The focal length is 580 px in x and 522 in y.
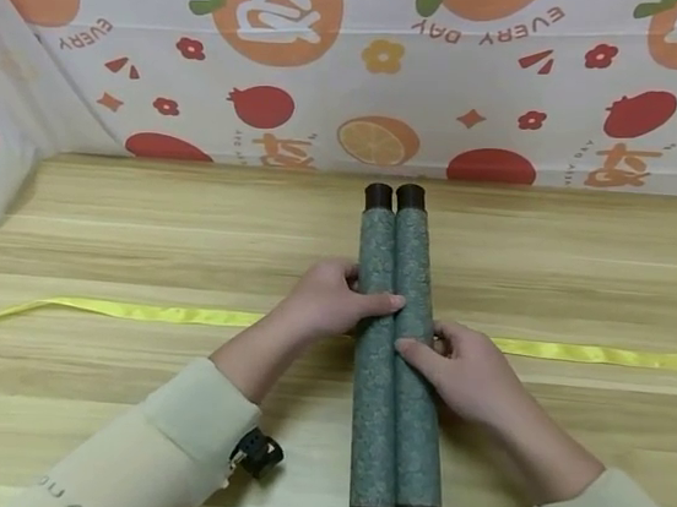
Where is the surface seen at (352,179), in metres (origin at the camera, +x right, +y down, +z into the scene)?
(0.018, -0.107, 0.741)

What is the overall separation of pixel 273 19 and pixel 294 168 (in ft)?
0.818

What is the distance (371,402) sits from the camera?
498 millimetres

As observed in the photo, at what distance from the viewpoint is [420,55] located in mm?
565

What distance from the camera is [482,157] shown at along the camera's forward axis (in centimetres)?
71.1

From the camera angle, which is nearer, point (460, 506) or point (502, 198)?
point (460, 506)

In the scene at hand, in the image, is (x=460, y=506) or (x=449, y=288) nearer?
(x=460, y=506)

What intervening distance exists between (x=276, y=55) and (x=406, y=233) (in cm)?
24.1

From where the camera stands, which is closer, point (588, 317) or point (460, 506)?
point (460, 506)

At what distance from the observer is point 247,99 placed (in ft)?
2.071

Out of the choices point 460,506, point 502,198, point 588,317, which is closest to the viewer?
point 460,506

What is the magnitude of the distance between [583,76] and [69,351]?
0.600 metres

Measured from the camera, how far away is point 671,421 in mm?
555

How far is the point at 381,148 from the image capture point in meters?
0.696

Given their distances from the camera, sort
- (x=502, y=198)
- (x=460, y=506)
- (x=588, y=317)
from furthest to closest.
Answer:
(x=502, y=198) > (x=588, y=317) > (x=460, y=506)

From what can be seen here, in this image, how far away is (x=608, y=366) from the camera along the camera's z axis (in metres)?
0.591

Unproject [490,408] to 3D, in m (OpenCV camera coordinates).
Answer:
(0.113, 0.127, 0.452)

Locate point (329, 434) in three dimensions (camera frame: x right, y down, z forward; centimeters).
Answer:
(-0.8, 17.6, 53.7)

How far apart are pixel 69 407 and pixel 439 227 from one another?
433 mm

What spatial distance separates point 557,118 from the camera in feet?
2.114

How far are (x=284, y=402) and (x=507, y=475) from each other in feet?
0.653

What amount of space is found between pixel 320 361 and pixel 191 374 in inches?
6.38

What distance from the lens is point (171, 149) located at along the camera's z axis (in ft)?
2.400
